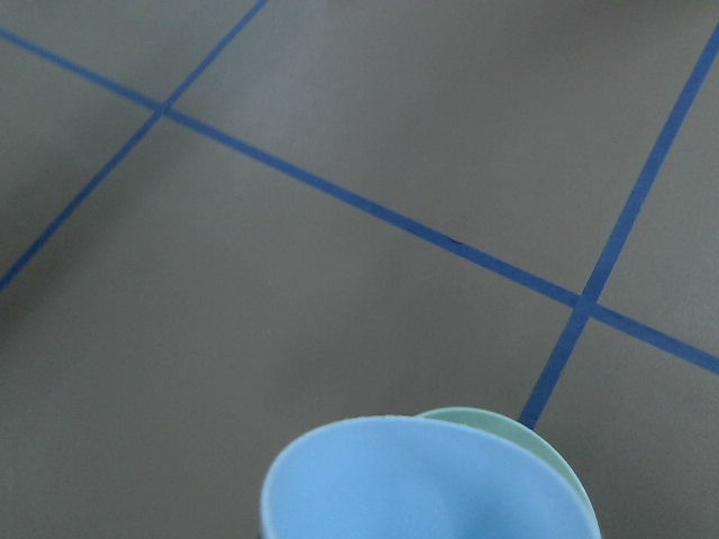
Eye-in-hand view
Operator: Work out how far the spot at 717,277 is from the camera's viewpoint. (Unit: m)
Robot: 0.321
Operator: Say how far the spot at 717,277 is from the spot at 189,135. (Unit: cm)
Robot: 41.9
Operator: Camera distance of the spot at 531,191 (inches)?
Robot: 14.7
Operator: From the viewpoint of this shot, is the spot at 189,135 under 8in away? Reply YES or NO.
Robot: NO.
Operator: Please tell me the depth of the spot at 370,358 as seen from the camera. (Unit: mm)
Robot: 336
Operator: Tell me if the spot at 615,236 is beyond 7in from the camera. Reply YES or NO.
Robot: YES.
